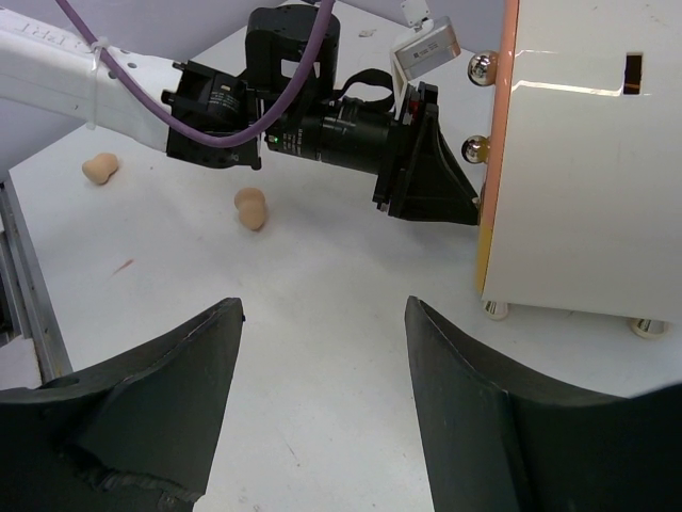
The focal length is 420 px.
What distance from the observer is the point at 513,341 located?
38.0cm

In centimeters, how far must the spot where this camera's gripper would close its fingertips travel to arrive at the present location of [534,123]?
15.0

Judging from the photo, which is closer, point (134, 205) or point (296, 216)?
point (296, 216)

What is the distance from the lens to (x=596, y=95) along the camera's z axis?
205mm

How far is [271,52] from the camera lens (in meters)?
0.304

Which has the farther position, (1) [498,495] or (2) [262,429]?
(2) [262,429]

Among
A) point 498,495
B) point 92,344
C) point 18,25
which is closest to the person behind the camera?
point 498,495

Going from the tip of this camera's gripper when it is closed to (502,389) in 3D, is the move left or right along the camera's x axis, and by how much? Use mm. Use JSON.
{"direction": "right", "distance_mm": 34}

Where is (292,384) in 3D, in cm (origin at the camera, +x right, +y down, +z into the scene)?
(-4.8, 11.8, 40.5)

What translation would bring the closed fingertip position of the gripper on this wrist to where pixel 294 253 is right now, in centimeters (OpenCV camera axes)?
(-4.9, -2.7, 34.7)

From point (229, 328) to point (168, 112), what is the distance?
0.256 meters

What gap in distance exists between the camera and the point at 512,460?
61 mm

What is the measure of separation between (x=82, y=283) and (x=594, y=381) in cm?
59.6

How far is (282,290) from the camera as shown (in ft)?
1.543

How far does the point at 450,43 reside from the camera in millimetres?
294

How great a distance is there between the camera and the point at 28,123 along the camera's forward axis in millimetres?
758

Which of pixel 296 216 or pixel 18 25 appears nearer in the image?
pixel 18 25

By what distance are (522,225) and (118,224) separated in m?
0.560

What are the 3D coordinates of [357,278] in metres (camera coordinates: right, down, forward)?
(0.017, 0.018, 0.456)

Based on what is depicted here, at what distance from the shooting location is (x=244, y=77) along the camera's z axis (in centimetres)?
33.9

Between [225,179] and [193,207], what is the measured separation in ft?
0.200

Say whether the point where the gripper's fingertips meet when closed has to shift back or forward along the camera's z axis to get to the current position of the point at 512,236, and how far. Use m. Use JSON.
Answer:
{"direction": "forward", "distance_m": 0.092}

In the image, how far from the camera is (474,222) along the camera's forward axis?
384mm

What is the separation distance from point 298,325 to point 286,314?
0.022 meters

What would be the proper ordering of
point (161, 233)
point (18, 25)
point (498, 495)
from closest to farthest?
point (498, 495), point (18, 25), point (161, 233)

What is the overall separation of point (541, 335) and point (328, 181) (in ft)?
1.035

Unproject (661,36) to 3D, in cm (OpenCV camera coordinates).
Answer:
(15.7, -11.0, 20.3)
